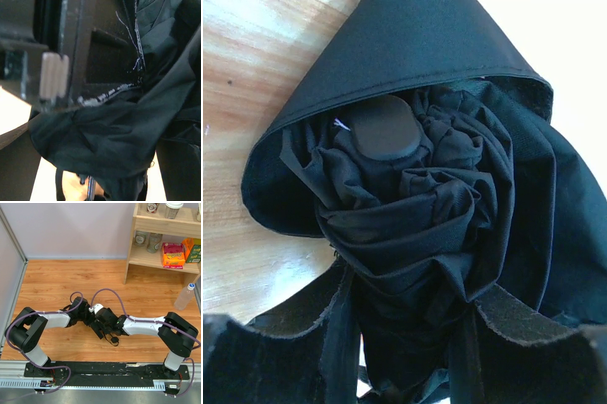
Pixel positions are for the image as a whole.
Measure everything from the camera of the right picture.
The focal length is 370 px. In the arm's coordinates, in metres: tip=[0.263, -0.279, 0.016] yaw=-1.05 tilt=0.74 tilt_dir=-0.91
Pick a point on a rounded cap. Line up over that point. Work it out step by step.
Rounded cap: pixel (385, 137)
Where the gripper would land: (380, 224)
Offset right in the image ~ -0.018 m
Offset up in the image ~ 0.068 m
Image right, in the arm's axes = (cos(yaw), sin(yaw)) = (cos(-1.05), sin(-1.05)) = (0.498, -0.867)
Image up, in the arm's axes = (-sin(yaw), cos(yaw)) = (0.867, 0.498)
Move = offset right * image right + offset up * image up = -0.018 * (0.498, -0.867) + 0.068 * (0.867, 0.498) = (0.050, 0.049) m
New position = tip + move = (0.263, -0.279) + (0.050, 0.049) = (0.313, -0.230) m
Distance to move = sqrt(0.050**2 + 0.049**2) = 0.070 m
Lined up before the move (within 0.02 m)? 0.070 >= 0.02, so no
